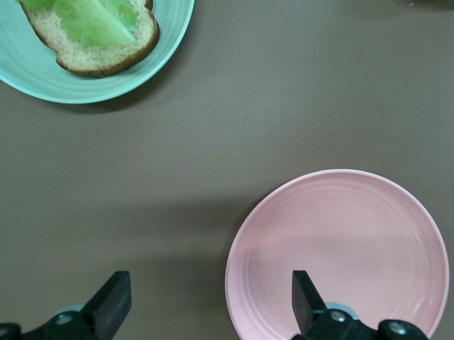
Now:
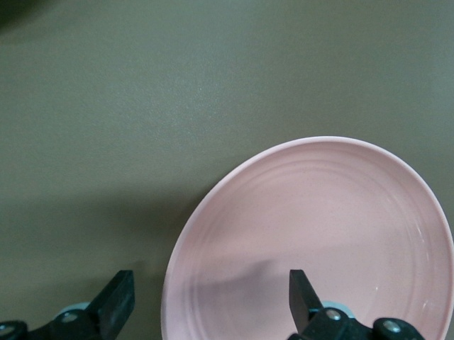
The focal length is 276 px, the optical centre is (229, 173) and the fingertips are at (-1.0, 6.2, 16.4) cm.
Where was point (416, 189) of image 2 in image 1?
[416, 210]
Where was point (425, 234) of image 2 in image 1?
[424, 244]
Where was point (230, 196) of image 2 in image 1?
[272, 207]
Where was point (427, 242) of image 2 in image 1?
[425, 249]
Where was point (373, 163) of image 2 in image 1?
[382, 188]
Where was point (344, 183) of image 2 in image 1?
[359, 201]
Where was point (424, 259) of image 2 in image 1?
[424, 263]
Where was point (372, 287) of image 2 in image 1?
[380, 281]
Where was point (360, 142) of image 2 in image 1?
[371, 174]
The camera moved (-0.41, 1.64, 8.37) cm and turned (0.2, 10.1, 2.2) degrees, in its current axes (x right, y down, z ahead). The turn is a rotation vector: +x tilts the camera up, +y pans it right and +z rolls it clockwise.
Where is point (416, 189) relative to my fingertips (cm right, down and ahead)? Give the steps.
Same point in image 1: (416, 210)
Lens distortion: small
Corrected for the turn = (416, 210) rotated by (-0.2, -10.1, -2.2) degrees = (353, 202)
Disparity in x = 353 − 416 = -63 px
Pixels from centre = 353 − 229 = 124 px
Depth = (focal length × move right − pixels from centre × move ahead) ÷ disparity = (276 × (-0.41) − 124 × 8.37) ÷ (-63) = (-113.16 − 1037.88) ÷ (-63) = -1151.04 ÷ (-63) = 18.3 cm
Right of the camera ≈ 12.6 cm
Down from the camera ≈ 1.1 cm
From the fingertips = (right, down, depth) − fingertips = (12.6, 1.1, 18.3) − (-1.0, 6.2, 16.4) = (13.6, -5.1, 1.9) cm
Between the fingers? no
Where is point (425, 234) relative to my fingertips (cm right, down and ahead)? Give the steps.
Same point in image 1: (424, 244)
Lens distortion: small
Corrected for the turn = (424, 244) rotated by (-0.2, -10.1, -2.2) degrees = (361, 232)
Disparity in x = 361 − 425 = -64 px
Pixels from centre = 361 − 229 = 132 px
Depth = (focal length × move right − pixels from centre × move ahead) ÷ disparity = (276 × (-0.41) − 132 × 8.37) ÷ (-64) = (-113.16 − 1104.84) ÷ (-64) = -1218 ÷ (-64) = 19.0 cm
Right of the camera ≈ 13.7 cm
Down from the camera ≈ 4.3 cm
From the fingertips = (right, down, depth) − fingertips = (13.7, 4.3, 19.0) − (-1.0, 6.2, 16.4) = (14.7, -1.9, 2.6) cm
Between the fingers? no
